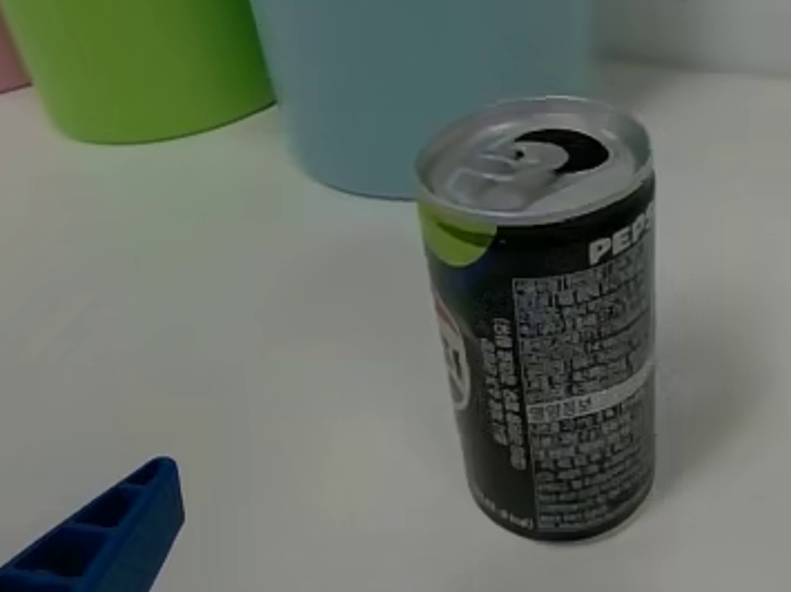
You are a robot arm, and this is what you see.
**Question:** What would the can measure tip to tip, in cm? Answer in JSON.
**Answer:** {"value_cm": 11.1}

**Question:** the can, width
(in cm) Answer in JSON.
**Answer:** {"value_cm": 4.9}

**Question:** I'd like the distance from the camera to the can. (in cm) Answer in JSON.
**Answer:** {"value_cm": 17.4}

